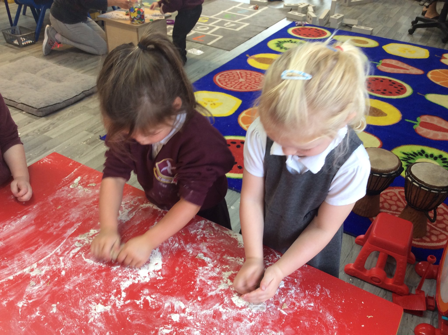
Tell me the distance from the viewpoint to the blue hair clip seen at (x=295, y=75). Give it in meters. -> I'd estimate 0.987 m.
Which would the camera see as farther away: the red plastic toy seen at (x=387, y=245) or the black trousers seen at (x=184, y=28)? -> It would be the black trousers.
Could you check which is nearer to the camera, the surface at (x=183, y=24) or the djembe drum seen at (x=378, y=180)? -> The djembe drum seen at (x=378, y=180), by the look of it.
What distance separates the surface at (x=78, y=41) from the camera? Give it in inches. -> It's roughly 125.6 in from the lens.
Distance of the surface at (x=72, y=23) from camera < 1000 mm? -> No.
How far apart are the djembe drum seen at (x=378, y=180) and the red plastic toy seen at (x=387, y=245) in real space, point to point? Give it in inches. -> About 11.5 in apart.
